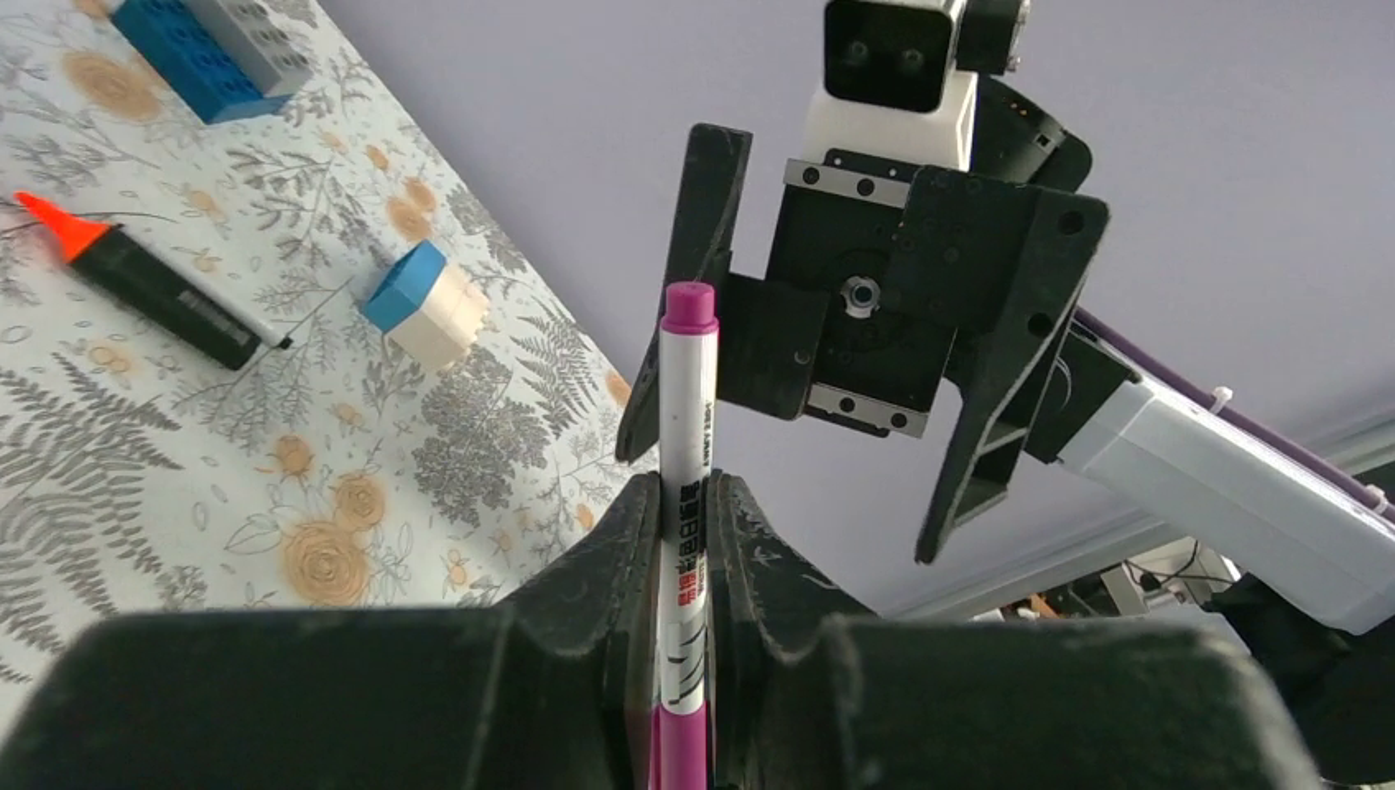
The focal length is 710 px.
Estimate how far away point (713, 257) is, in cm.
24.1
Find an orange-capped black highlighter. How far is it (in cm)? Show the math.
Pixel: (104, 255)
Opposite edges: (118, 298), (147, 252)
Size in the image = sqrt((147 - 118)^2 + (298 - 252)^2) = 54 px
Physical size ≈ 2.3 cm
Depth = focal length * physical size / size in the image = 710 * 2.3 / 54 = 30.2 cm
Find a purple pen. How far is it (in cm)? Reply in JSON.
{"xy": [690, 297], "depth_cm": 12.2}
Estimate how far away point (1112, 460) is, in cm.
32.9
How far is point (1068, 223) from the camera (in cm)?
21.7
